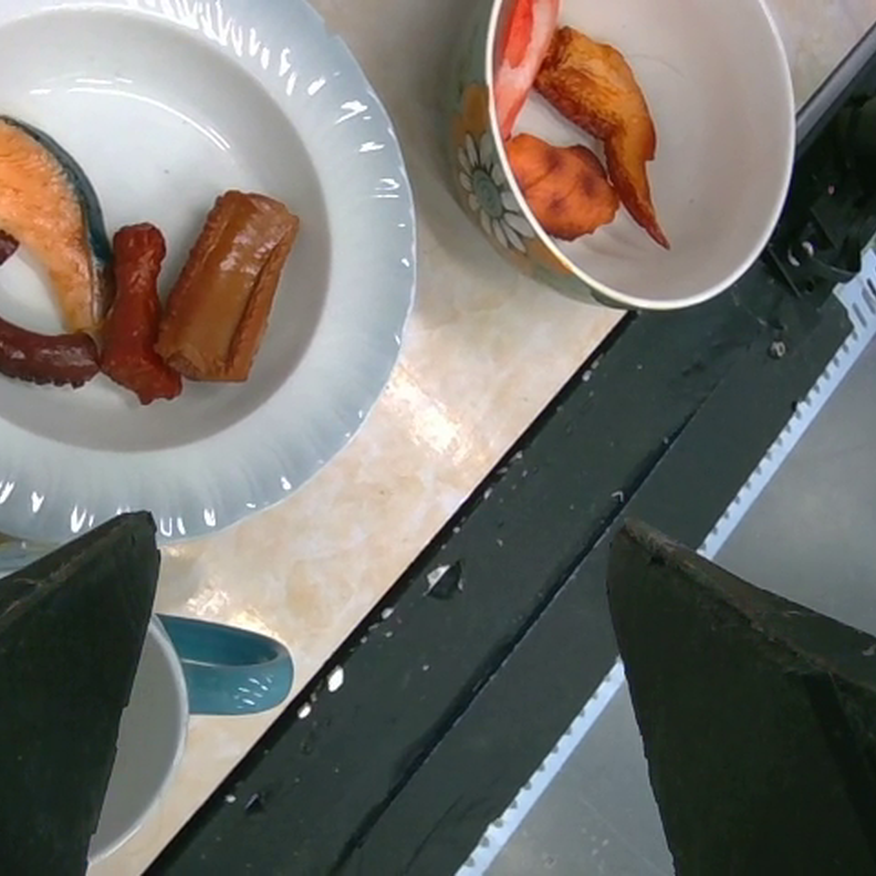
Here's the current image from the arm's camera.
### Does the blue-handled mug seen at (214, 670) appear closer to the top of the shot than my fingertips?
no

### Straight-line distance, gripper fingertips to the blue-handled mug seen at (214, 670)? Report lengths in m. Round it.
0.11

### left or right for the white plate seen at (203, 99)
left

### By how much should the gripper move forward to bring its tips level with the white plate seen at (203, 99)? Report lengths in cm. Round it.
20

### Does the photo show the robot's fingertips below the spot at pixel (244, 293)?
yes

